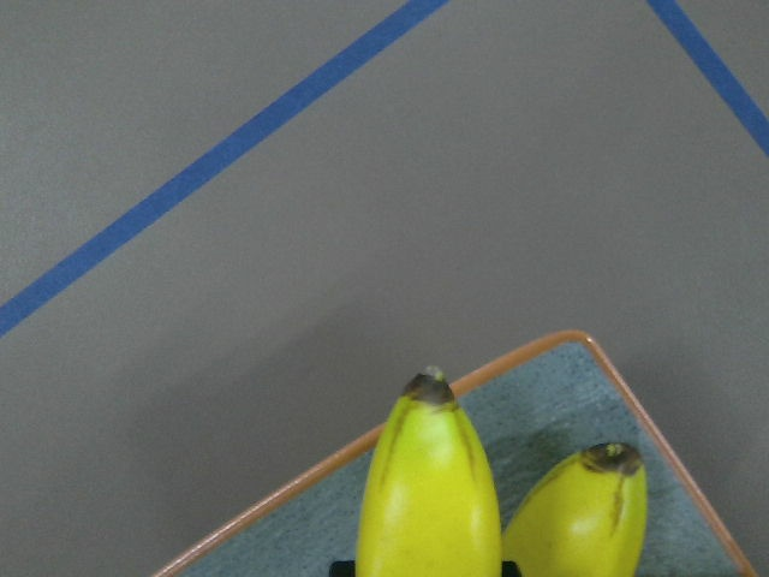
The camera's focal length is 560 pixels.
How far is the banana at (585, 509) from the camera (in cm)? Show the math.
True span ≈ 3.5 cm
Endpoints: (518, 509), (645, 509)
Apparent span = 645 - 518 = 127 px
Depth = focal length * true span / apparent span = 560 * 3.5 / 127 = 15.4 cm
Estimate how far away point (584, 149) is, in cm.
23.7
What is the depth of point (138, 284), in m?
0.24
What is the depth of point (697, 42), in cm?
23.9
